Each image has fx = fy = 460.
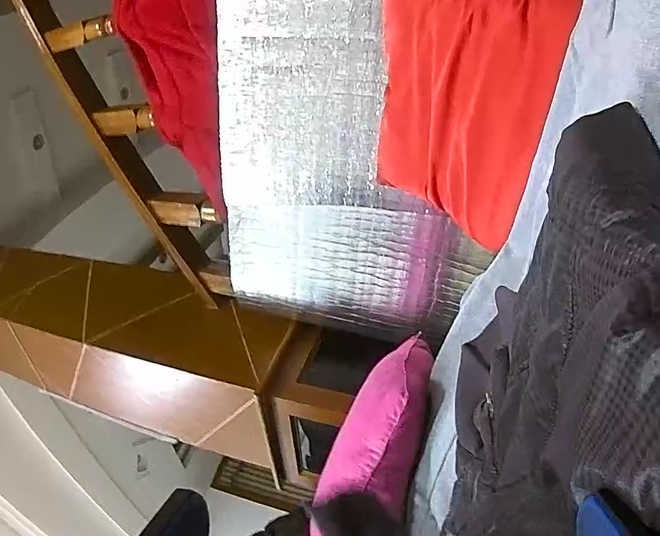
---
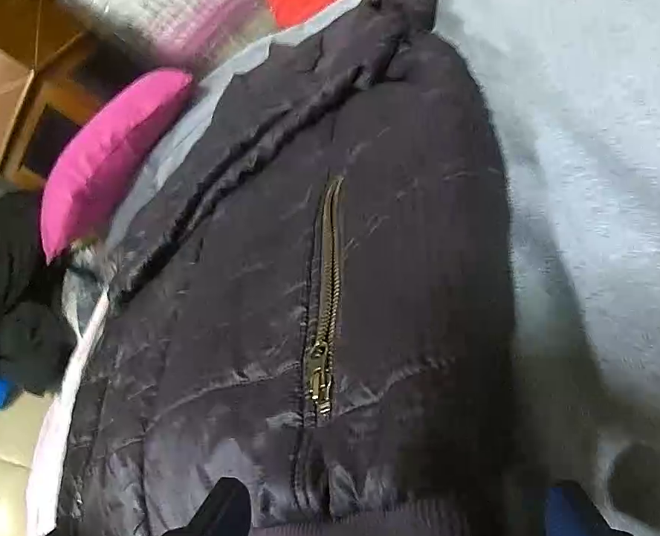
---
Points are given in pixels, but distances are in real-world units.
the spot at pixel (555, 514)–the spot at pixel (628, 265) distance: 11.5 cm.
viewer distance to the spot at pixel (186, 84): 71.8 cm.
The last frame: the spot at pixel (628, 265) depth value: 15.7 cm.
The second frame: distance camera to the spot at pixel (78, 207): 73.3 cm.
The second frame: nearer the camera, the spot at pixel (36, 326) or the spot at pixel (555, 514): The spot at pixel (555, 514).
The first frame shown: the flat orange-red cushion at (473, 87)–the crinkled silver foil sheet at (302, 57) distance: 33.5 cm.
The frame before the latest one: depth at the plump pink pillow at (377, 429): 54.7 cm.
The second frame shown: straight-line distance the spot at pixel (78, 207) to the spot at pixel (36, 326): 23.9 cm.
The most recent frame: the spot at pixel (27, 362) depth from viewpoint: 73.3 cm.
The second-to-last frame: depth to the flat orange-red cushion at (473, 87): 54.0 cm.
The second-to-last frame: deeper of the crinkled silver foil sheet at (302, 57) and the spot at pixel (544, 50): The crinkled silver foil sheet at (302, 57).
